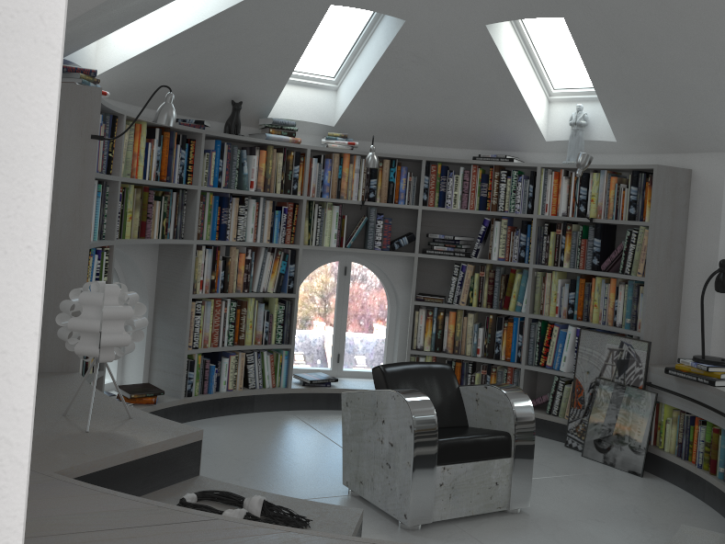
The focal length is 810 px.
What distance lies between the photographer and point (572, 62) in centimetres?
1938

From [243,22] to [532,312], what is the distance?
306 centimetres

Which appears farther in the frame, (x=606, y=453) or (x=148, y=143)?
(x=606, y=453)

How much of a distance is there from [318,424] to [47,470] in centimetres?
361

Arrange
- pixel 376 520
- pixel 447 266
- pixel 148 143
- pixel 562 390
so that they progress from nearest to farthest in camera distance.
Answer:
pixel 376 520 < pixel 148 143 < pixel 562 390 < pixel 447 266

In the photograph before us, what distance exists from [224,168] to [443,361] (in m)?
2.43

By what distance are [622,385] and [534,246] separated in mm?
1226

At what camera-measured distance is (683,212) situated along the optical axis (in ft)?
18.5

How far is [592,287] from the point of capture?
236 inches

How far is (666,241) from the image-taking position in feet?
18.4

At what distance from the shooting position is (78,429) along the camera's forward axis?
298cm

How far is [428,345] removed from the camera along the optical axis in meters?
6.53

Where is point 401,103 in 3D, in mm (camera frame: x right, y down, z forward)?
(302, -1320, 6305)

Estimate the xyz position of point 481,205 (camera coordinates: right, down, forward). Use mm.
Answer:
(940, -525, 6387)

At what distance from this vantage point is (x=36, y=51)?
1.07 metres

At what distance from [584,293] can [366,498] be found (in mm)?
2496

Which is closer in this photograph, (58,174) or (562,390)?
(58,174)

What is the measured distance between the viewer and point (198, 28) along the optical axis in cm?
489

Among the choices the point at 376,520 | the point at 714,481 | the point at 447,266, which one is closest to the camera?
the point at 376,520

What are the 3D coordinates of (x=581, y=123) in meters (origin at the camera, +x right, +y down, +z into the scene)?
(1.64, -1.11, 6.05)

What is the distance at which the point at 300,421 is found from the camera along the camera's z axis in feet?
20.0

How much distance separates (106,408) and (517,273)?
12.6 ft

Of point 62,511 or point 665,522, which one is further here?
point 665,522
